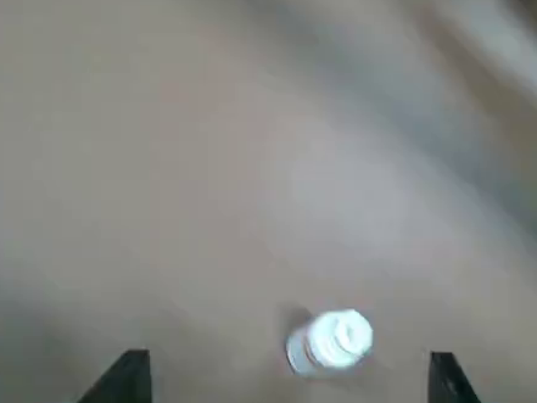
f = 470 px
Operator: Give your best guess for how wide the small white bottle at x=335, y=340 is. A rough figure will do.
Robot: Roughly 34 mm.
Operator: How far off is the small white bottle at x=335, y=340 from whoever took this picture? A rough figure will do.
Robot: Looks like 280 mm.
